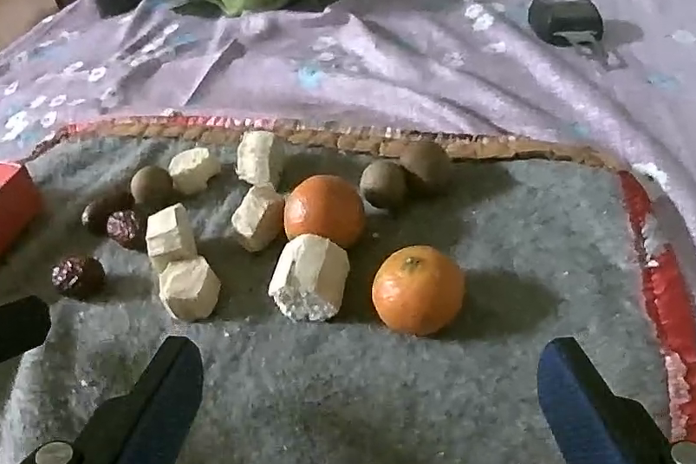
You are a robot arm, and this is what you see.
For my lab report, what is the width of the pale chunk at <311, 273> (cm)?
Side to side, the width of the pale chunk at <311, 273> is about 2.7 cm.

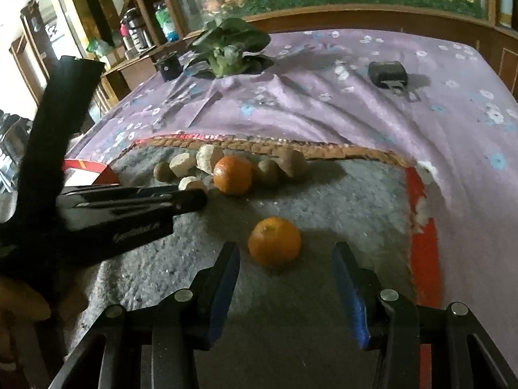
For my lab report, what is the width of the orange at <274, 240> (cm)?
Side to side, the width of the orange at <274, 240> is about 3.3 cm.

